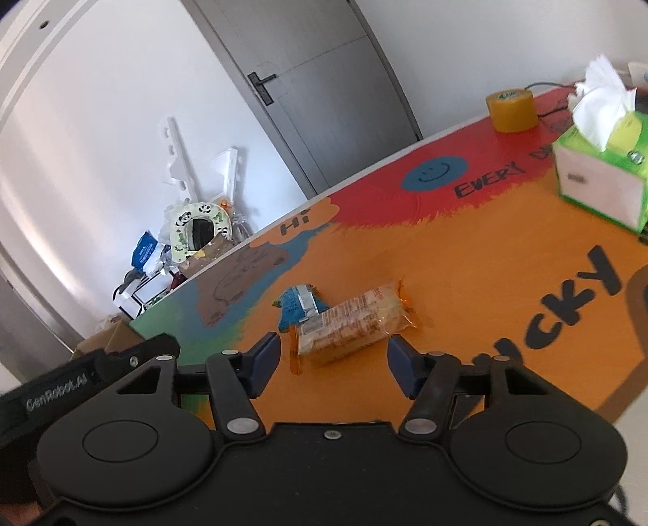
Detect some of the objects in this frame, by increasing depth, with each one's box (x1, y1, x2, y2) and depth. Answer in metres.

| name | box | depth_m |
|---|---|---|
| clear plastic snack package | [291, 281, 417, 372] | 0.216 |
| cardboard box | [73, 320, 145, 357] | 0.238 |
| yellow tape roll | [486, 89, 539, 133] | 0.340 |
| gray door | [196, 0, 418, 192] | 1.569 |
| white plastic bracket | [162, 116, 200, 203] | 1.588 |
| cardboard box | [179, 233, 235, 279] | 1.652 |
| white plastic bracket | [211, 147, 238, 204] | 1.671 |
| blue plastic packet | [131, 231, 158, 272] | 1.813 |

